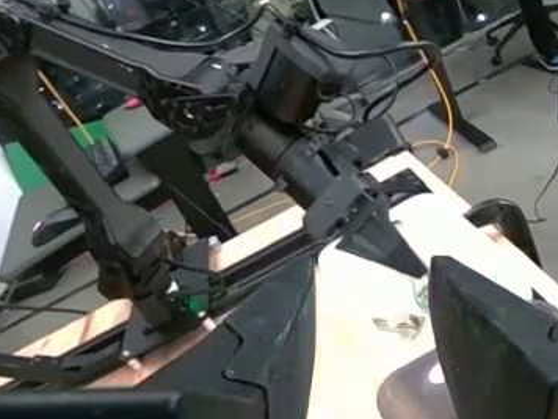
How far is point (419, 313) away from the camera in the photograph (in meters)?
0.495

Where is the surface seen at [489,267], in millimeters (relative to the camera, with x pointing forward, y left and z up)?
(395, -171, -47)

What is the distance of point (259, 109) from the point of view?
43.4 centimetres

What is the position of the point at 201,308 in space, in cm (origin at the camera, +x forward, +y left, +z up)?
(66.1, 9.7, -12.5)

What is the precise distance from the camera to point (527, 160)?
84.80 inches

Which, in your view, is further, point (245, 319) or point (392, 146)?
point (392, 146)

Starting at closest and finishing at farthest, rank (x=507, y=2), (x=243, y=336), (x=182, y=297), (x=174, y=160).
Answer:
(x=243, y=336)
(x=182, y=297)
(x=174, y=160)
(x=507, y=2)

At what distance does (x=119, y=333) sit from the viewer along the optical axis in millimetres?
726

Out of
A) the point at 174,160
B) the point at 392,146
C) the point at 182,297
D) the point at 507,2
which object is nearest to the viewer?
the point at 392,146

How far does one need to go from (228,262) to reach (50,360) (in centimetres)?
25.8

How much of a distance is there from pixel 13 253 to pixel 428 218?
961mm

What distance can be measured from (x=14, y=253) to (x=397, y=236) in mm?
968

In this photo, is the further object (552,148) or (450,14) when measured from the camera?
(450,14)

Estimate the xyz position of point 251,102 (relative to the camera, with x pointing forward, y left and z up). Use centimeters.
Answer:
(43.3, 2.2, 9.1)

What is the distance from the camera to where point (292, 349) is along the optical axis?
75mm

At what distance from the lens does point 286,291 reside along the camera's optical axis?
88 mm

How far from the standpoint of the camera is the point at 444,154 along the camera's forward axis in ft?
8.391

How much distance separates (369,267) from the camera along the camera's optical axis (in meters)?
0.561

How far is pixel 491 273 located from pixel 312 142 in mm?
184

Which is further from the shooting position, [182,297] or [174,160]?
[174,160]

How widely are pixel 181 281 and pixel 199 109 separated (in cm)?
32.9

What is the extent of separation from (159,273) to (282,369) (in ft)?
2.008

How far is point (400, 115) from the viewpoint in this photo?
126.72 inches
